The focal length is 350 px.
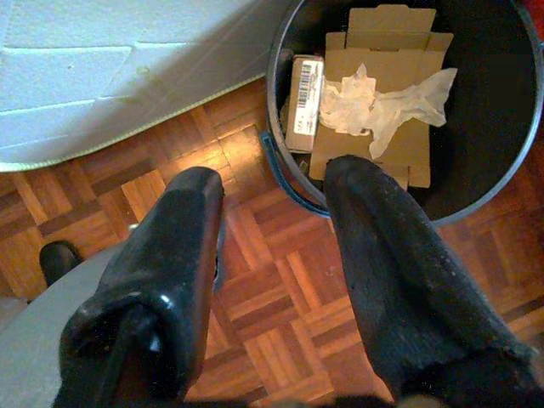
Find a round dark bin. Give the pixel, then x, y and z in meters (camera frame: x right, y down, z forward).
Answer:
(501, 169), at (0.245, -0.033, 0.366)

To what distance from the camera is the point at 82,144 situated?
57.5 centimetres

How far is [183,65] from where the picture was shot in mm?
440

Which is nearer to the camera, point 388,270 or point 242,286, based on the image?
point 388,270

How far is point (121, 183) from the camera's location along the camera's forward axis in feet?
2.135

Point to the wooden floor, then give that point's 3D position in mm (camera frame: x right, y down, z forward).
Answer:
(281, 306), at (21, 214, 696)

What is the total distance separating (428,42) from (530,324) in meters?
0.634

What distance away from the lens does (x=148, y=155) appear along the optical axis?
64.9cm

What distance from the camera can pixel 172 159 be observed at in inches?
25.71

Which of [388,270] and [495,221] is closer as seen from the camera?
[388,270]

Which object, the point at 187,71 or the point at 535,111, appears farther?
the point at 187,71

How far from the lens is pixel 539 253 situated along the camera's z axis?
2.307ft

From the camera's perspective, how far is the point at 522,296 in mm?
714

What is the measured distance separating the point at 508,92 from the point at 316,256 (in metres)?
0.424

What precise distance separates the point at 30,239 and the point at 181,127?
35.7 cm

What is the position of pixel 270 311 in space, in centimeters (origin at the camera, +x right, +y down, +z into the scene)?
(-0.1, 22.4, 69.6)

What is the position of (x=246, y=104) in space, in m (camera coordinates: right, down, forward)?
(-0.046, -0.182, 0.650)

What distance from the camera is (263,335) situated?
2.296 feet

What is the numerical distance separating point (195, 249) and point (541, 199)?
837 millimetres
